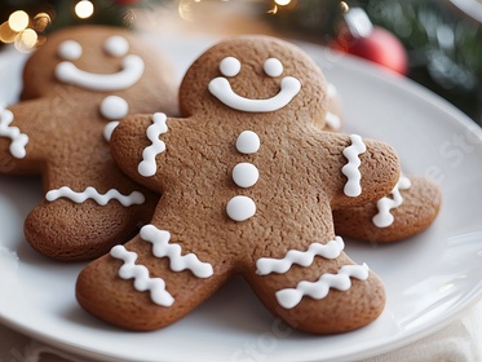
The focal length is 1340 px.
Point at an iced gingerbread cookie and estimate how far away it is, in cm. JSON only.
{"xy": [244, 197], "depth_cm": 41.7}
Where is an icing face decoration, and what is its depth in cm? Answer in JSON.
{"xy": [250, 104], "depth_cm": 43.6}
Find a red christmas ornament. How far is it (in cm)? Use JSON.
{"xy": [370, 42], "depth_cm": 54.8}
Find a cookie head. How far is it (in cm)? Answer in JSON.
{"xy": [93, 63], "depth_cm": 47.9}
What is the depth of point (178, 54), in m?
0.526
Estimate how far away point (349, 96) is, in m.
0.511
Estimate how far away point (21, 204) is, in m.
0.453
